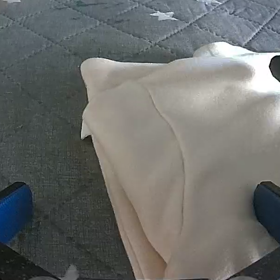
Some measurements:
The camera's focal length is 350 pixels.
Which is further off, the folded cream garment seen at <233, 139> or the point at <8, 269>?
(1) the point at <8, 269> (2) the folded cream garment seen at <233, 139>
2
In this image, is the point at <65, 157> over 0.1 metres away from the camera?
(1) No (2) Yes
2
